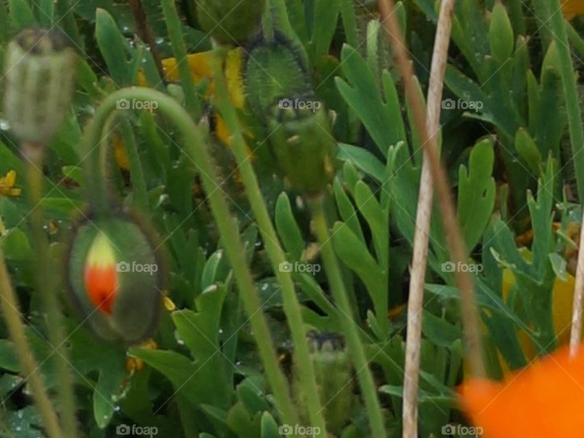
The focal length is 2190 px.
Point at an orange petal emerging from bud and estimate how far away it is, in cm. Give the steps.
Location: (101, 274)
Endpoints: (100, 234), (103, 313)
Size in pixels = sqrt((103 - 100)**2 + (313 - 234)**2) = 79 px
True size ~ 1.3 cm
Depth = focal length * true size / size in pixels = 2190 * 1.3 / 79 = 36.0 cm
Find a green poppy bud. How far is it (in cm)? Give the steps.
Location: (117, 276)
Endpoints: (106, 216), (129, 342)
Size in pixels = sqrt((129 - 106)**2 + (342 - 216)**2) = 128 px
True size ~ 2.1 cm
Depth = focal length * true size / size in pixels = 2190 * 2.1 / 128 = 35.9 cm
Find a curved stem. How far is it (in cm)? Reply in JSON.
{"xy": [427, 201], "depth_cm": 34.1}
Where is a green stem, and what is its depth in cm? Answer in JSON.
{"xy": [304, 372], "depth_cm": 32.0}
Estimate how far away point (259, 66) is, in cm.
39.0
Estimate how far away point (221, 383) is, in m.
0.47
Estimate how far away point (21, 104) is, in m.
0.29
